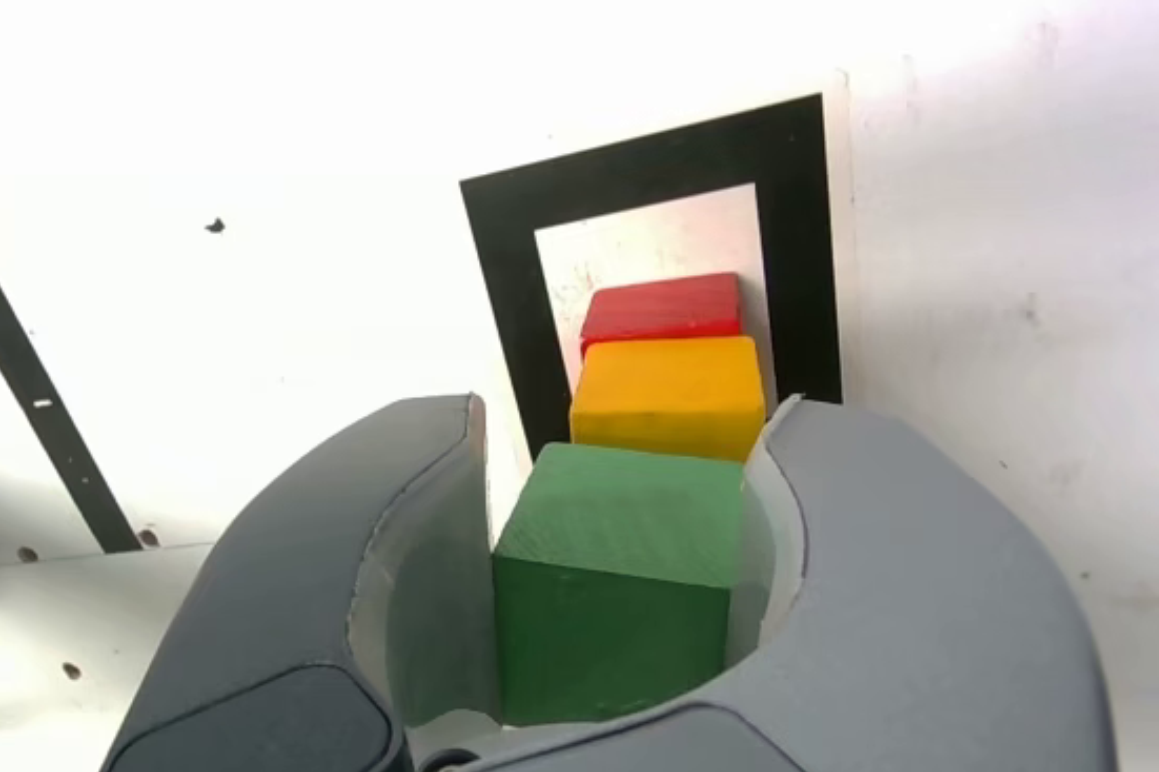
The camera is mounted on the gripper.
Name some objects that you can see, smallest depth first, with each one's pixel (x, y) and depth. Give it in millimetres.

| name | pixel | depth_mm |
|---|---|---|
| yellow block | [676, 396] | 176 |
| red block | [701, 306] | 212 |

